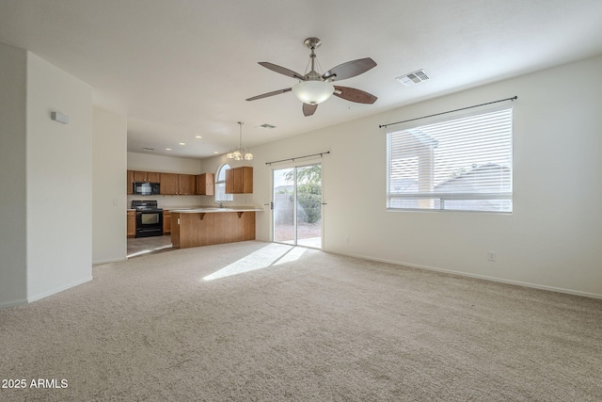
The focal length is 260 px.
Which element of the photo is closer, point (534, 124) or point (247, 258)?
point (534, 124)

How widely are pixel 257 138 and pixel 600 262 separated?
6268 millimetres

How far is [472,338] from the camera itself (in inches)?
81.8

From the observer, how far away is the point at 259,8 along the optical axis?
2.14m

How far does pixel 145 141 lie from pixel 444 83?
7.13 m

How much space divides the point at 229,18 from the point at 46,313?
10.7 feet

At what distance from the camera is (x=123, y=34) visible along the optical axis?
96.5 inches

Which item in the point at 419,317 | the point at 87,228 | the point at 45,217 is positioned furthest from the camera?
the point at 87,228

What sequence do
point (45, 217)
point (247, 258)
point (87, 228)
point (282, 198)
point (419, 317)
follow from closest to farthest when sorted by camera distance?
point (419, 317), point (45, 217), point (87, 228), point (247, 258), point (282, 198)

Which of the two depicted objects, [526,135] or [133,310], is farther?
[526,135]

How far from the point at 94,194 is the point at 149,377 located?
13.0ft

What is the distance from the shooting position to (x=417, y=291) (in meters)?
3.16

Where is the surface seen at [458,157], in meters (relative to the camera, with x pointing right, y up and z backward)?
(2.33, 0.64, -3.84)

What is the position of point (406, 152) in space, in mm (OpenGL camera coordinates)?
(1791, 812, -4395)

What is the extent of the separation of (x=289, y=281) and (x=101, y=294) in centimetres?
224

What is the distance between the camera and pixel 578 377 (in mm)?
1633

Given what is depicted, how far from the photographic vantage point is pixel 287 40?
253cm

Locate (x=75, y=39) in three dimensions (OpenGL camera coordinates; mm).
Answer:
(-2198, 1578, -2533)

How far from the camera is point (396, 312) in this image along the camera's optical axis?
2572 mm

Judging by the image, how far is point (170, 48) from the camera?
2676 mm

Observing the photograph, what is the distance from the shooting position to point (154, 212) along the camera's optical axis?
816cm

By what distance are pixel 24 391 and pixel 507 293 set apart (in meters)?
4.34
